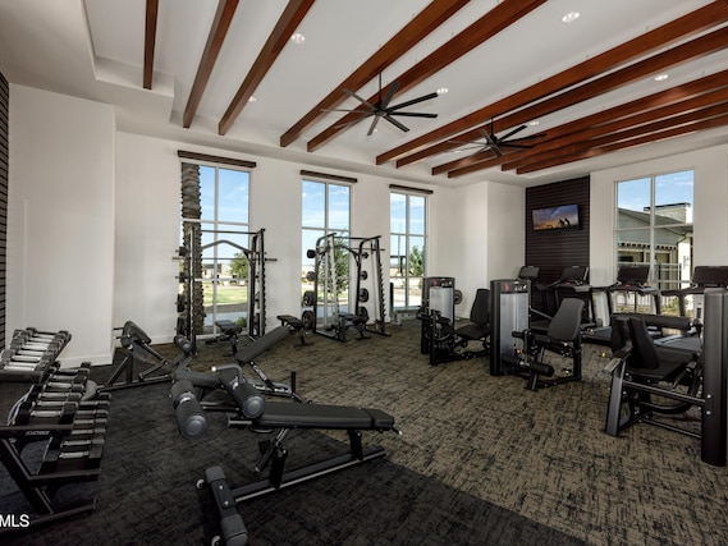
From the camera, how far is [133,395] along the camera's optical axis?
3561mm

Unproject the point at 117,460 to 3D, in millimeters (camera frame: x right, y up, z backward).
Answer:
(-1620, -1231, -2379)

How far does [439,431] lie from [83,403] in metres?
2.46

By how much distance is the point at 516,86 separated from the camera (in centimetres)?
511

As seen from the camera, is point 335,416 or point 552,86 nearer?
point 335,416

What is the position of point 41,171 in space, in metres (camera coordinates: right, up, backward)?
(-3.83, 1.20, -4.27)

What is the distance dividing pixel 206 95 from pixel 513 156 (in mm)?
5619

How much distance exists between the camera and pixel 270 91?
5231mm

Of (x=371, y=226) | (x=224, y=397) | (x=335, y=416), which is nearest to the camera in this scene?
(x=335, y=416)

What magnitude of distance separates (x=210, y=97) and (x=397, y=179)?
15.6 feet

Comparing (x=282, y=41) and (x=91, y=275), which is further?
(x=91, y=275)

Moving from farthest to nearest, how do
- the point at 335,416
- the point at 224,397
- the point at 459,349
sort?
the point at 459,349 > the point at 224,397 > the point at 335,416

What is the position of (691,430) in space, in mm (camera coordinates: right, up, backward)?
(2583, -1246, -3099)

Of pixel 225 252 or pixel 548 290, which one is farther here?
pixel 548 290

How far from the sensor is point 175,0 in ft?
11.2

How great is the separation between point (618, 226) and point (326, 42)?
24.4ft

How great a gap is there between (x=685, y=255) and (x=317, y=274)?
702 centimetres

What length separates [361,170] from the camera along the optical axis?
27.1ft

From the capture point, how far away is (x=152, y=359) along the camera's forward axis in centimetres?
502

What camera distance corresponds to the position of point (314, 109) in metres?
5.51

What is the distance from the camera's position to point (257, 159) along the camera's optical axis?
23.2 feet

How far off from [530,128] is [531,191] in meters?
3.72

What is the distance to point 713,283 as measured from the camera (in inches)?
246
